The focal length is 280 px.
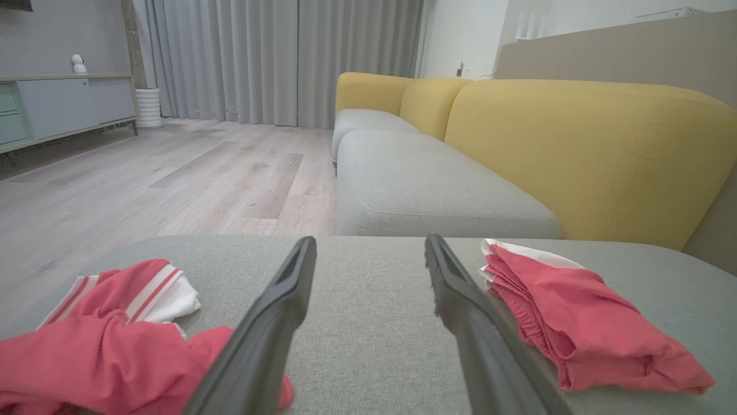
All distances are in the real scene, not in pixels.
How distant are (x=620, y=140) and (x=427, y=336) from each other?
0.700 m

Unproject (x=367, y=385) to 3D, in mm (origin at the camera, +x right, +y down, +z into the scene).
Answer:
(-1, 132, 221)

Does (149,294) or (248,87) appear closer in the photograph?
(149,294)

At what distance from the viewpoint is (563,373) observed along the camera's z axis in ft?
0.731

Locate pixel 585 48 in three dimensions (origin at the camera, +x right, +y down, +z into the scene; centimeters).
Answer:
(86.0, -68.1, 106.9)

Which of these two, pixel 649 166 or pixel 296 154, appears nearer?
pixel 649 166

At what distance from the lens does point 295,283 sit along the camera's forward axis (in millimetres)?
81

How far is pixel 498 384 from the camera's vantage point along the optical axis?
0.055m

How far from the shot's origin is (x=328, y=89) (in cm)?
349.0

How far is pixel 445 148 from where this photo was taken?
1.260 meters

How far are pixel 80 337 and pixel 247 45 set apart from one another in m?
3.830

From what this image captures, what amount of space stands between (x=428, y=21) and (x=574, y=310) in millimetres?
3585

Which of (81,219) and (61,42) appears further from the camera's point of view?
(61,42)

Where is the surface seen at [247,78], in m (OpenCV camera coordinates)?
(-1.436, -1.686, 3.317)

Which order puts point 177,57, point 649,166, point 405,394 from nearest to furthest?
point 405,394
point 649,166
point 177,57

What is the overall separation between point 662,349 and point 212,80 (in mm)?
4105

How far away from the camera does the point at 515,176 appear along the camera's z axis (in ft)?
3.220

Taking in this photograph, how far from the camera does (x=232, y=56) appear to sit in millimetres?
3203

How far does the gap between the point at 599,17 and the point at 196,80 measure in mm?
3782

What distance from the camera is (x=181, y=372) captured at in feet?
0.508

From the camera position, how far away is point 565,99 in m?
0.809

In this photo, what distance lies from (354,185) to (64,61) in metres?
2.862

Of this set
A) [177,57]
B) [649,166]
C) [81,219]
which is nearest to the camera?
[649,166]
